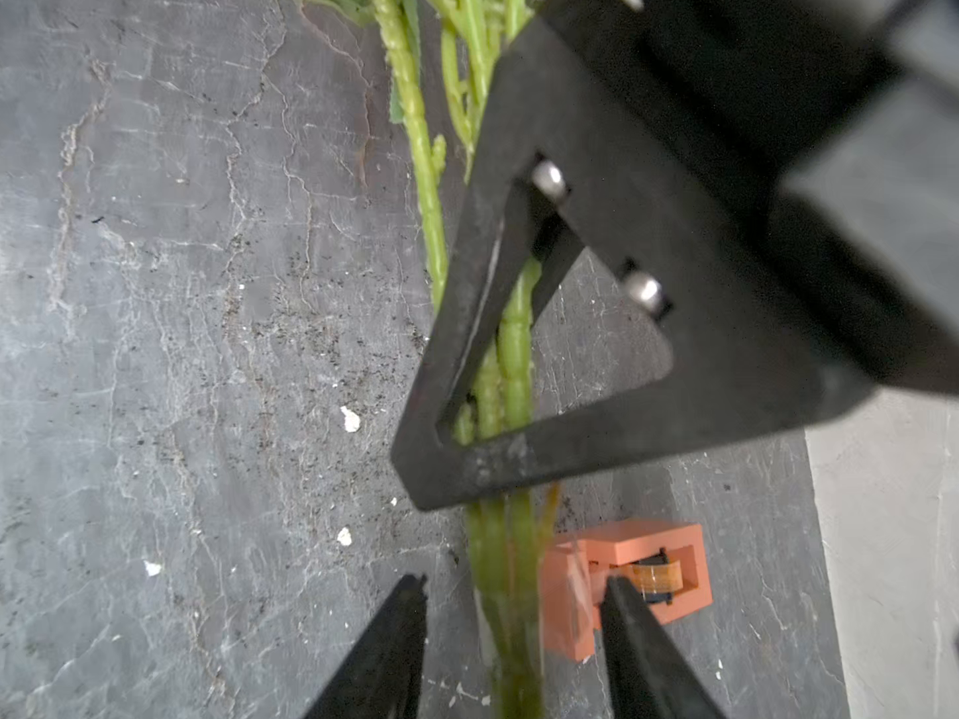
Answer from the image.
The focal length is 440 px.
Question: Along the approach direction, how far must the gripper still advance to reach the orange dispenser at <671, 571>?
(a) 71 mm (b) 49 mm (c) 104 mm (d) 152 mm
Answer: c

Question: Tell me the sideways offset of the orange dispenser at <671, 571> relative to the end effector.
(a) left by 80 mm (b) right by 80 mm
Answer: b

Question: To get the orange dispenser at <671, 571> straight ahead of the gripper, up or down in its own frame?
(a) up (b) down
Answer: b

